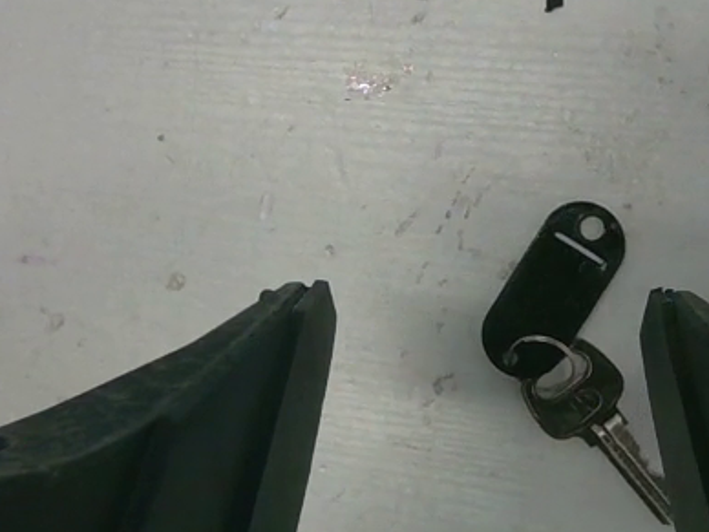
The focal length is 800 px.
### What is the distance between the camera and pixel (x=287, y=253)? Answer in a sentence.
The distance from the camera to pixel (x=287, y=253) is 0.219 metres.

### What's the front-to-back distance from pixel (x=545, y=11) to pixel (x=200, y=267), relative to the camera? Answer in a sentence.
Depth-wise, pixel (x=200, y=267) exceeds pixel (x=545, y=11) by 0.031 metres.

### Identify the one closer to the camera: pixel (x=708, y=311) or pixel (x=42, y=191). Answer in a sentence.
The nearer to the camera, of pixel (x=708, y=311) and pixel (x=42, y=191), is pixel (x=708, y=311).

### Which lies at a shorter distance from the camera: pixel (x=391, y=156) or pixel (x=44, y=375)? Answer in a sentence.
Of pixel (x=391, y=156) and pixel (x=44, y=375), the lower depth value goes to pixel (x=391, y=156).

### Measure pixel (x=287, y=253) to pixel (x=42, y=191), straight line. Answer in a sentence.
The estimated distance from pixel (x=42, y=191) to pixel (x=287, y=253) is 0.072 metres.

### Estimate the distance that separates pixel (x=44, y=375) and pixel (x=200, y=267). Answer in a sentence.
The 3D distance between pixel (x=44, y=375) and pixel (x=200, y=267) comes to 0.055 metres.

